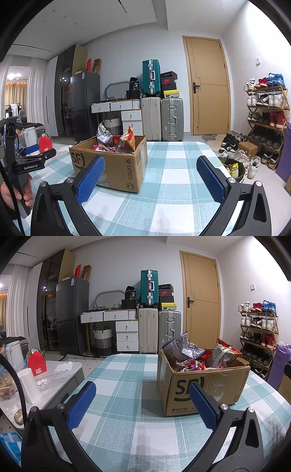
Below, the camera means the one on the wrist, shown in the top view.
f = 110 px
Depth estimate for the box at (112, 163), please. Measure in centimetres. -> 25.6 centimetres
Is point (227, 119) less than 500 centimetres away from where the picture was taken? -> yes
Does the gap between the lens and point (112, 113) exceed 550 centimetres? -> no
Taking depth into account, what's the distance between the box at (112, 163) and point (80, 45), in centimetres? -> 401.6 centimetres
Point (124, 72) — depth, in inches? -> 97.1 inches
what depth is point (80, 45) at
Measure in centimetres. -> 233.2 centimetres
